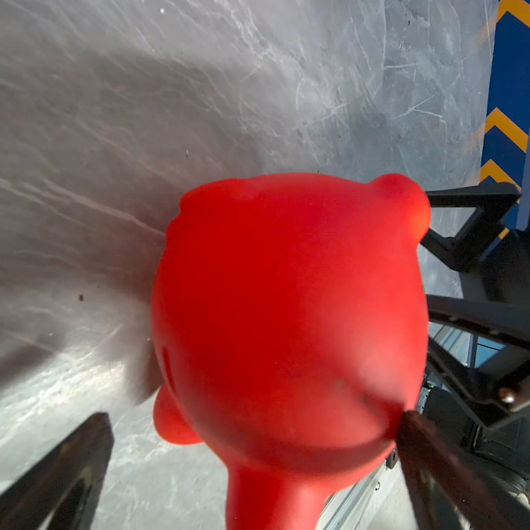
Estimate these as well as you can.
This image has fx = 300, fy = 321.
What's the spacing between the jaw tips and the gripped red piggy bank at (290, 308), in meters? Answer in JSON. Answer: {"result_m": 0.043}
